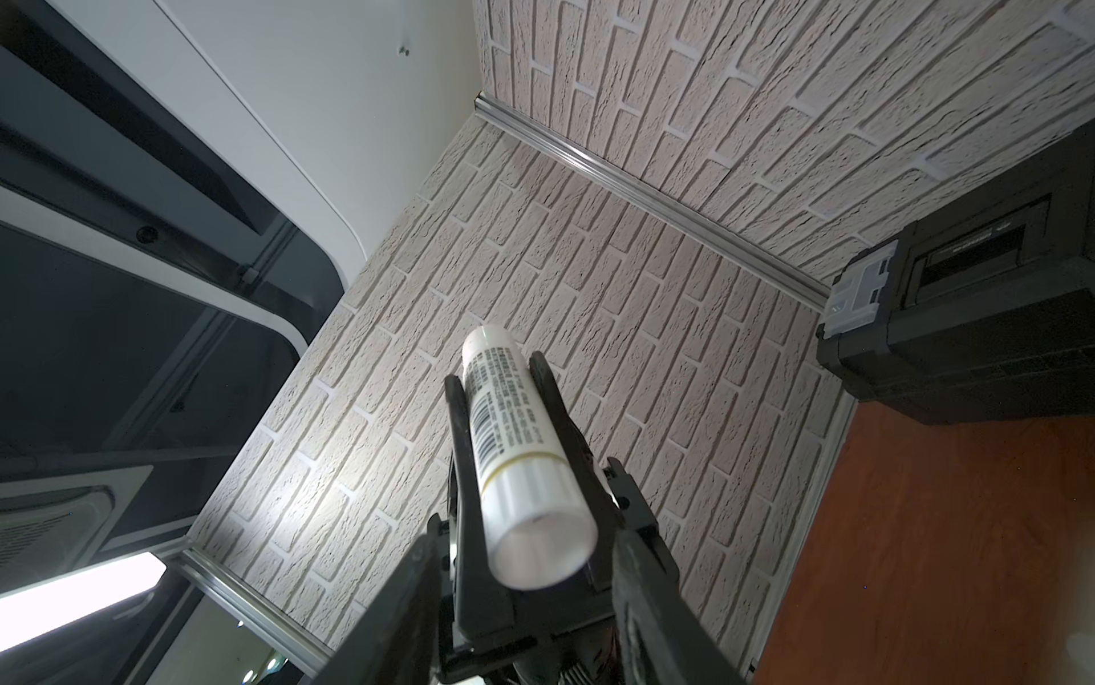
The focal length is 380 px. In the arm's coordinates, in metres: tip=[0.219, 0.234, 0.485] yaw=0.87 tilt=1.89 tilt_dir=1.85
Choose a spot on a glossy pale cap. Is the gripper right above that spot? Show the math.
Glossy pale cap: at (542, 534)
Spot straight below the gripper: (540, 561)
Offset right in the image ≈ 0.007 m
Offset up in the image ≈ -0.011 m (measured in the arm's xy plane; from this camera angle, the point appears above the landing spot)
Image right, in the arm's axes = (cos(yaw), sin(yaw)) = (cos(0.87), sin(0.87)) = (0.645, 0.764)
Image up, in the arm's axes = (-sin(yaw), cos(yaw)) = (-0.764, 0.645)
Move = offset right * image right + offset up * image up = 0.007 * (0.645, 0.764) + (-0.011) * (-0.764, 0.645) = (0.013, -0.002) m
New position = tip + move = (0.219, 0.234) + (0.013, -0.002) = (0.232, 0.232) m
Distance to move = sqrt(0.013^2 + (-0.002)^2) = 0.013 m
Lined up (within 0.02 m)? 0.013 < 0.02, so yes
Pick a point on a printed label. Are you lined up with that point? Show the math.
Printed label: at (503, 410)
Spot straight below the gripper: (540, 561)
Offset right in the image ≈ 0.024 m (measured in the arm's xy plane; from this camera angle, the point appears left of the landing spot)
Offset up in the image ≈ 0.011 m
Image right, in the arm's axes = (cos(yaw), sin(yaw)) = (cos(0.87), sin(0.87)) = (0.645, 0.764)
Image up, in the arm's axes = (-sin(yaw), cos(yaw)) = (-0.764, 0.645)
Move = offset right * image right + offset up * image up = 0.024 * (0.645, 0.764) + 0.011 * (-0.764, 0.645) = (0.007, 0.025) m
New position = tip + move = (0.219, 0.234) + (0.007, 0.025) = (0.226, 0.259) m
Distance to move = sqrt(0.007^2 + 0.025^2) = 0.026 m
Lined up (within 0.02 m)? 0.026 >= 0.02, so no
